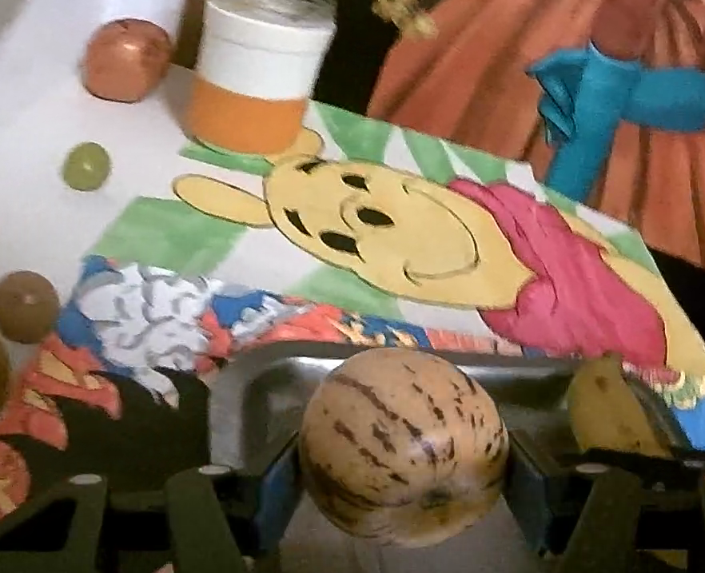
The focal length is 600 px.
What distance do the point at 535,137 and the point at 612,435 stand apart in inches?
21.90

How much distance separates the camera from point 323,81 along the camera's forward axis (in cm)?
67.6

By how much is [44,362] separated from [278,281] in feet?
0.400

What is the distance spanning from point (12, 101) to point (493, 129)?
538mm

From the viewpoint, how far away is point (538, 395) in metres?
0.252

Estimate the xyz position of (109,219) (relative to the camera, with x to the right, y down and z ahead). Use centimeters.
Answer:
(-12.4, -3.4, 28.3)

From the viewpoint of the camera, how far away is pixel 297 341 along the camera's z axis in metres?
0.232

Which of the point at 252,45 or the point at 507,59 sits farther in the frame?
the point at 507,59

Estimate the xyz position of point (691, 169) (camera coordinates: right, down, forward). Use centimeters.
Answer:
(45.0, -16.0, 69.2)

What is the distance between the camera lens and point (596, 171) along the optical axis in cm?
70.7

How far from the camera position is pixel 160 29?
392mm

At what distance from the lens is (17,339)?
0.644 ft

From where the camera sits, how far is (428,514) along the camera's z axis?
118 millimetres

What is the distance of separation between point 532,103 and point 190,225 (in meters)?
0.508

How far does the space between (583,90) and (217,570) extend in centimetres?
70.6

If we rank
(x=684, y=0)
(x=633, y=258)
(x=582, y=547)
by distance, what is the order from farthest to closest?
1. (x=684, y=0)
2. (x=633, y=258)
3. (x=582, y=547)

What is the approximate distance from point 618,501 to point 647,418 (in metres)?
0.141

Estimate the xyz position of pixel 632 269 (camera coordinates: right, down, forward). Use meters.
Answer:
(0.221, -0.014, 0.434)

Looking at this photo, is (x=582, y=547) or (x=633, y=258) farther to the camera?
(x=633, y=258)

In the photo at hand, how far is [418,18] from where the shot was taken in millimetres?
309

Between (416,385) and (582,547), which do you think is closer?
(582,547)

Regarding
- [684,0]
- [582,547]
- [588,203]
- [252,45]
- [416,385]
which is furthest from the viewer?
[588,203]

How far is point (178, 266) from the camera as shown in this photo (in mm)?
269
